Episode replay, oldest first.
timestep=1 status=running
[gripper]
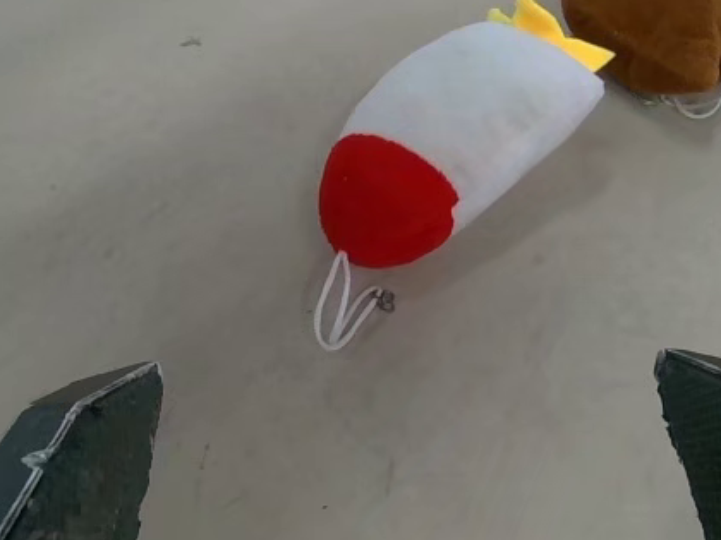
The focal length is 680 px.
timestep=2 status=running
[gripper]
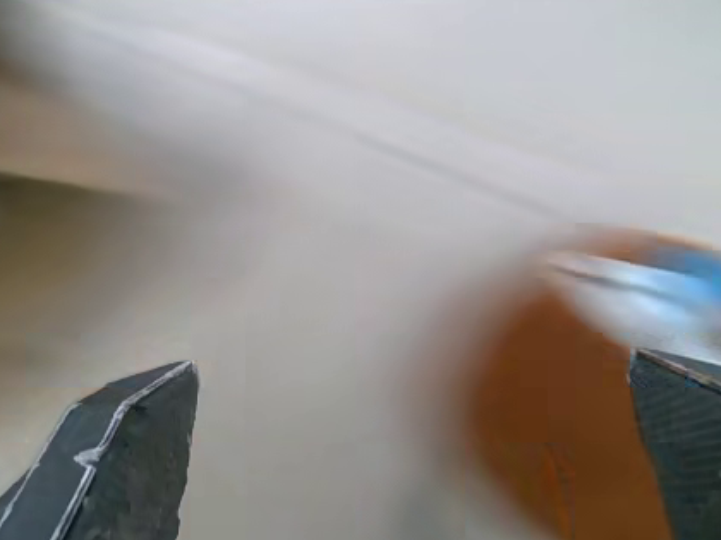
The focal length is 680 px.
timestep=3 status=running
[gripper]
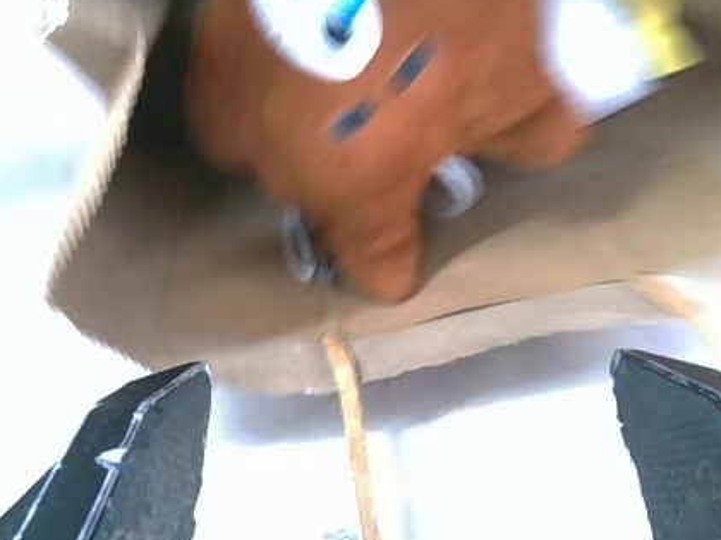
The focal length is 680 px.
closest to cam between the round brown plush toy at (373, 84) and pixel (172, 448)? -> pixel (172, 448)
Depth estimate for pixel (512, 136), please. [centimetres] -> 17.0 cm
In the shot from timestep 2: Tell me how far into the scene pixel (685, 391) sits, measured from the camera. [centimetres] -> 8.6 cm
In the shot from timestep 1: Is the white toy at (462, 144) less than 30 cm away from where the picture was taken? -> yes
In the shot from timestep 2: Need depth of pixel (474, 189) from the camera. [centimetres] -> 22.6 cm
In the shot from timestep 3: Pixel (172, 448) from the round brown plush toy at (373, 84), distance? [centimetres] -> 10.1 cm
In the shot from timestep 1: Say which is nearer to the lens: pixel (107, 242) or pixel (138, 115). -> pixel (107, 242)
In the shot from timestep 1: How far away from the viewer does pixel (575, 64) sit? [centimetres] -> 23.0 cm
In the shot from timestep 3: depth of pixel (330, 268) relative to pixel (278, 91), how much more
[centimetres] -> 2.6 cm
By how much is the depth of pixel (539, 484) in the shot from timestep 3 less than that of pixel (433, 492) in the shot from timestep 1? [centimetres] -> 3.0 cm
